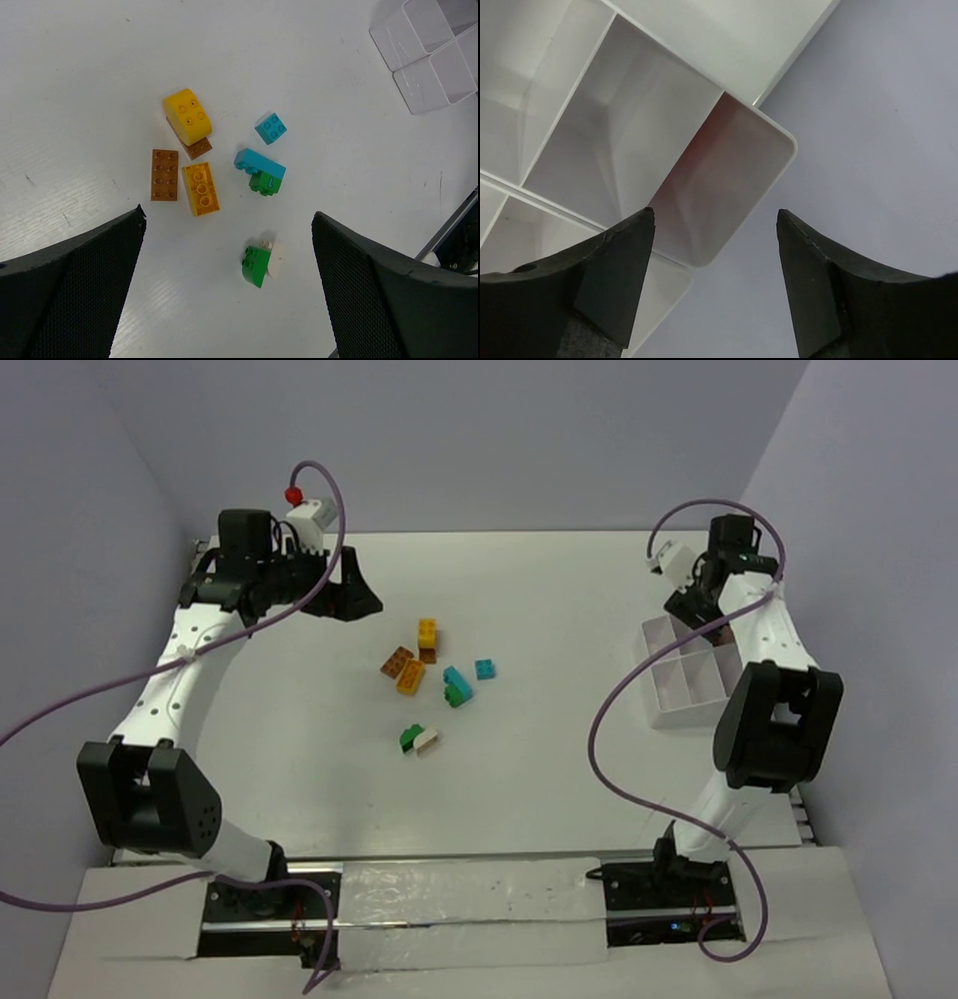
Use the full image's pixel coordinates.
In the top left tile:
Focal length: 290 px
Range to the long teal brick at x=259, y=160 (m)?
The long teal brick at x=259, y=160 lies at roughly 0.385 meters from the camera.
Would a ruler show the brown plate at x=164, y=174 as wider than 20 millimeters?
yep
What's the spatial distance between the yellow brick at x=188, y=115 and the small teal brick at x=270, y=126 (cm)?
Measured point to point, the yellow brick at x=188, y=115 and the small teal brick at x=270, y=126 are 12.5 centimeters apart.
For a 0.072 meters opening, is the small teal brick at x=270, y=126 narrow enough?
yep
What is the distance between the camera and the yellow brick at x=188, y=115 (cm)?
Looking through the camera, the yellow brick at x=188, y=115 is about 33.5 centimeters away.
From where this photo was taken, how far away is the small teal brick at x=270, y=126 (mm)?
Seen from the camera, the small teal brick at x=270, y=126 lies at a depth of 407 millimeters.
